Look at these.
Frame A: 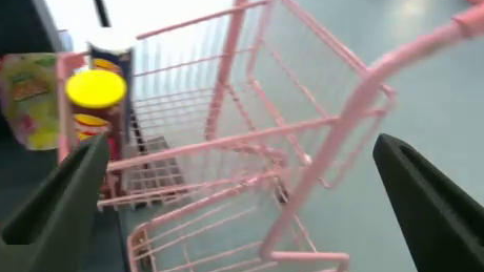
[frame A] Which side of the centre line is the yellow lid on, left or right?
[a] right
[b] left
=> b
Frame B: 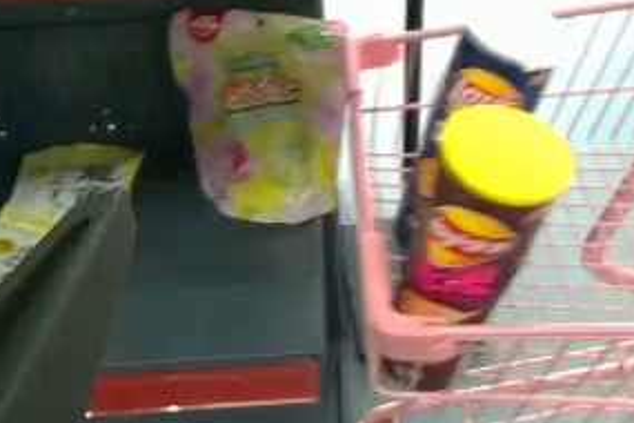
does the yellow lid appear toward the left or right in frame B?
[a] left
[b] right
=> b
